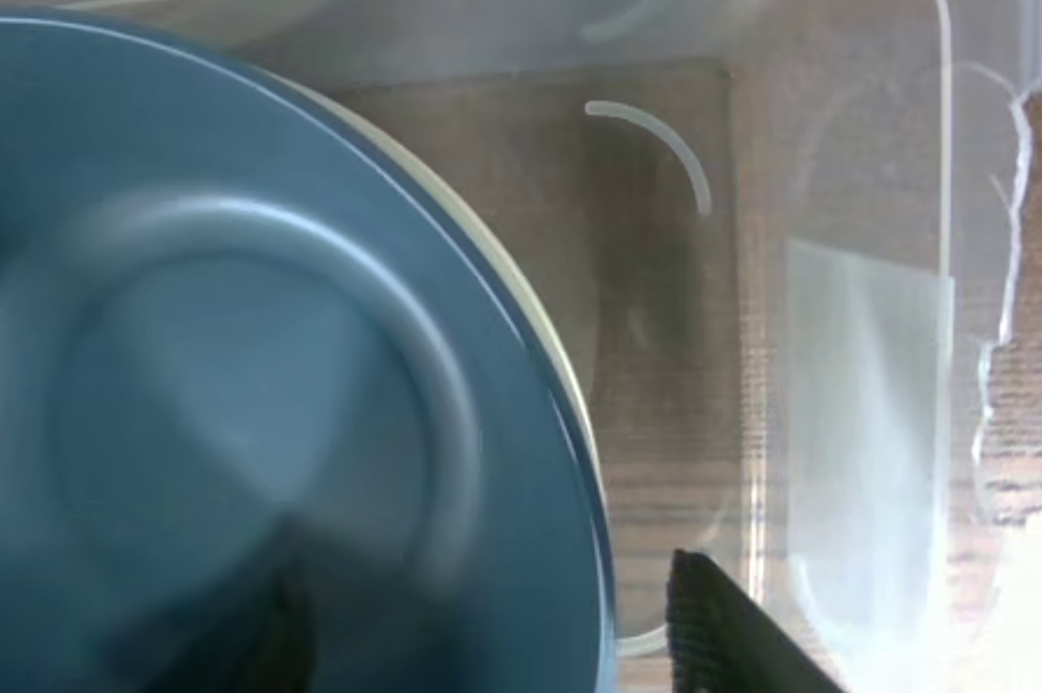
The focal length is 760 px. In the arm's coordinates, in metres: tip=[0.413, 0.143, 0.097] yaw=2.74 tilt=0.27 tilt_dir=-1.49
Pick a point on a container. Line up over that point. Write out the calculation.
Container: pixel (708, 85)
Going straight down, the gripper lands at: (525, 378)
Error right in the image ~ 0.042 m
Error up in the image ~ 0.072 m
Image right, in the arm's axes = (cos(yaw), sin(yaw)) = (cos(2.74), sin(2.74)) = (-0.920, 0.391)
Image up, in the arm's axes = (-sin(yaw), cos(yaw)) = (-0.391, -0.920)
Move = error right * image right + error up * image up = 0.042 * (-0.920, 0.391) + 0.072 * (-0.391, -0.920) = (-0.067, -0.050) m
New position = tip + move = (0.413, 0.143) + (-0.067, -0.050) = (0.346, 0.093) m
Distance to move = sqrt((-0.067)**2 + (-0.050)**2) = 0.084 m
Lined up already (within 0.02 m)? 0.084 >= 0.02, so no
